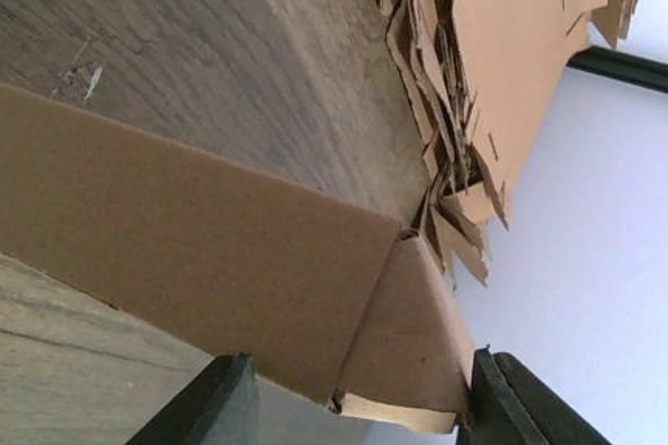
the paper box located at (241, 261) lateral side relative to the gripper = Left
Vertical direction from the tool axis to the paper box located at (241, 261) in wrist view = Up
